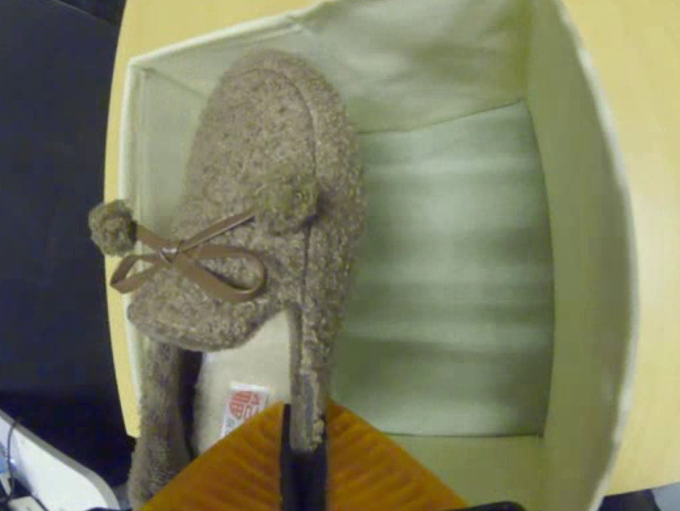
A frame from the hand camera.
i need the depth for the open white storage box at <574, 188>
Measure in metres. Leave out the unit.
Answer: 0.176
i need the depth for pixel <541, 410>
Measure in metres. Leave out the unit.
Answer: 0.260
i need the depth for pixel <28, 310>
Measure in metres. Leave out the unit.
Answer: 0.702
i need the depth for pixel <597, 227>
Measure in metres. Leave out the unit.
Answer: 0.142
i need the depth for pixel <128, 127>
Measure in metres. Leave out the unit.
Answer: 0.188
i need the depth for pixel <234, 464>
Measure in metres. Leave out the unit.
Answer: 0.099
